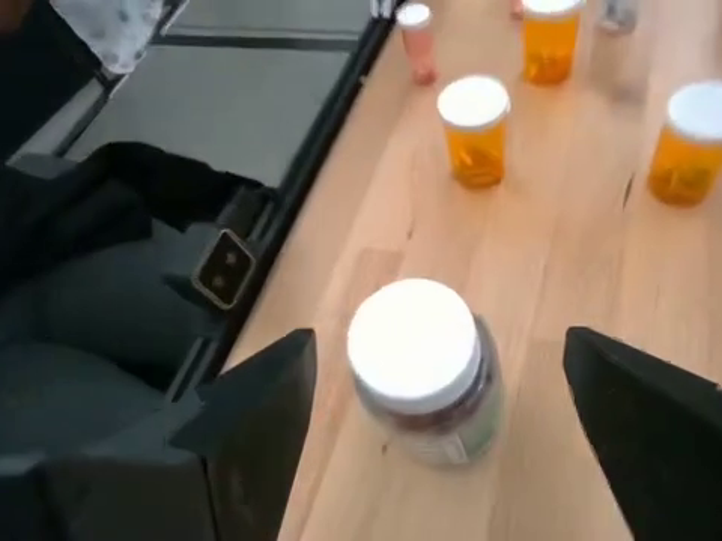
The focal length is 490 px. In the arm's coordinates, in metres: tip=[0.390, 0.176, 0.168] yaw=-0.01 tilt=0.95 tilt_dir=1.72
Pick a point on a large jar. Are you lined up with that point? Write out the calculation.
Large jar: pixel (421, 368)
Going straight down, the gripper lands at: (504, 487)
Error right in the picture ~ -0.019 m
Error up in the picture ~ 0.022 m
Picture right, in the arm's axes = (cos(yaw), sin(yaw)) = (cos(-0.01), sin(-0.01)) = (1.000, -0.010)
Picture up, in the arm's axes = (-sin(yaw), cos(yaw)) = (0.010, 1.000)
Move = error right * picture right + error up * picture up = -0.019 * (1.000, -0.010) + 0.022 * (0.010, 1.000) = (-0.019, 0.022) m
Goal = tip + move = (0.390, 0.176) + (-0.019, 0.022) = (0.371, 0.198) m
Distance to move = sqrt((-0.019)**2 + 0.022**2) = 0.029 m
Lined up (within 0.02 m)? 0.029 >= 0.02, so no
